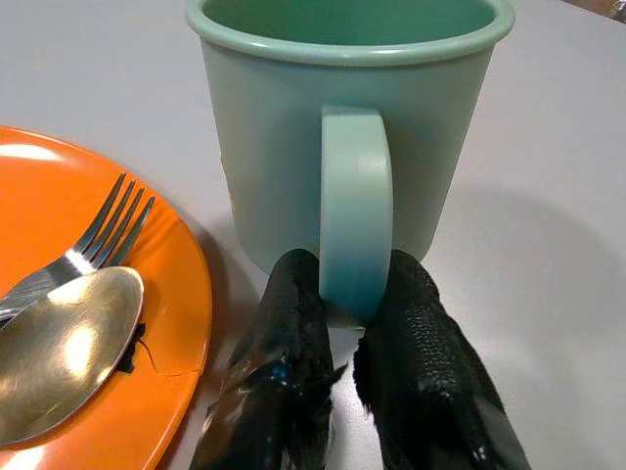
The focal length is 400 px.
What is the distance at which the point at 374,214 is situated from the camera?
6.5cm

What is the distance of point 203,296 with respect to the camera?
5.80 inches

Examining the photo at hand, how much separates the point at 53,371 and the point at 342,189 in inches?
4.77

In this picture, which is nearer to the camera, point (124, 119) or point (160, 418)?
point (160, 418)

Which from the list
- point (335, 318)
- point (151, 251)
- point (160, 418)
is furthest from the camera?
point (151, 251)

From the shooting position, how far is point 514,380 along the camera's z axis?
14.5 centimetres

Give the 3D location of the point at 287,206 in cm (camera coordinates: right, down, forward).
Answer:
(-0.8, -0.7, 10.6)

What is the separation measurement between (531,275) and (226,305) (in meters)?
0.132

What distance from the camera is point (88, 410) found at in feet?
0.416

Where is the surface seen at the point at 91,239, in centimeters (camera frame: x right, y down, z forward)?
(-9.2, 0.3, 16.1)

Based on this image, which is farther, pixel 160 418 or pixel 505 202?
pixel 505 202

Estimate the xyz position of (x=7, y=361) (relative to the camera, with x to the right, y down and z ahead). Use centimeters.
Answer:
(-10.1, 4.3, 12.9)

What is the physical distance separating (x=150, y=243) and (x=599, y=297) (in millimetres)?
193

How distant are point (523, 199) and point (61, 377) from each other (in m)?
0.214

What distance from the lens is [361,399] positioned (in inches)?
2.85

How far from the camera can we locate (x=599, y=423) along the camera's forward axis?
0.137 meters

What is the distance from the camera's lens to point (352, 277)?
69mm

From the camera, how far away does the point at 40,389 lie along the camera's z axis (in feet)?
0.410

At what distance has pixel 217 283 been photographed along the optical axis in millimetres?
163

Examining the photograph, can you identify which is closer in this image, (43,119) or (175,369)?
(175,369)

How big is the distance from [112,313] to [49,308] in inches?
0.90

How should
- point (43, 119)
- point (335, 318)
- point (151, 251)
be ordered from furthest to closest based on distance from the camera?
point (43, 119), point (151, 251), point (335, 318)
